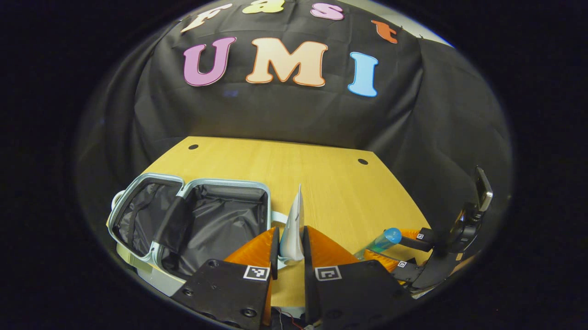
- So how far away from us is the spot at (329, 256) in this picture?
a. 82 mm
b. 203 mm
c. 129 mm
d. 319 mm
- a
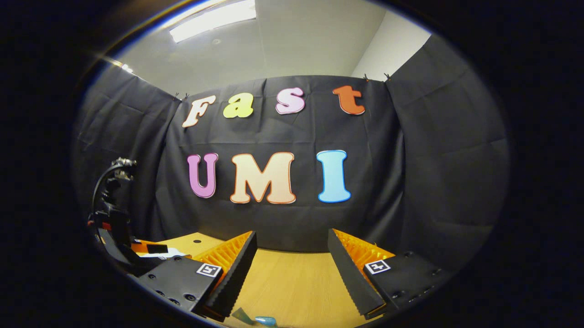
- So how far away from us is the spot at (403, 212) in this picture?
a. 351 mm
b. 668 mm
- b
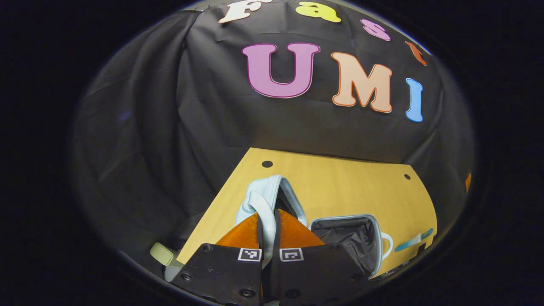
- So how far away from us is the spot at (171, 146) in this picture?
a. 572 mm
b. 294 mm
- a
